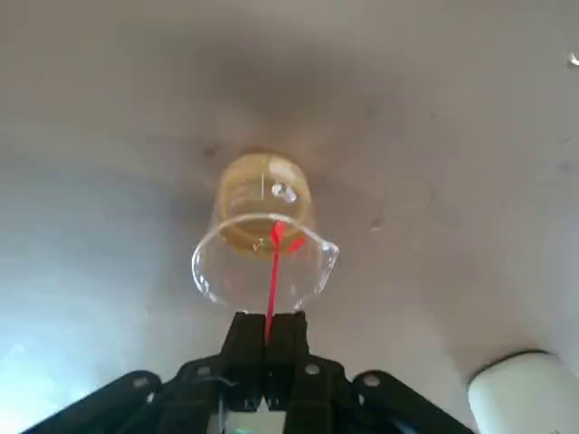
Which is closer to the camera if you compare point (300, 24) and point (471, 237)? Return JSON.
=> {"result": "point (300, 24)"}
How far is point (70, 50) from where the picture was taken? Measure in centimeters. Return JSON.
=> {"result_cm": 21.7}
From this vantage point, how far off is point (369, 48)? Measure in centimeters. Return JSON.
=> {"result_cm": 22.3}
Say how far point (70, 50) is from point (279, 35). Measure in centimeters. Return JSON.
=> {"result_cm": 13.1}
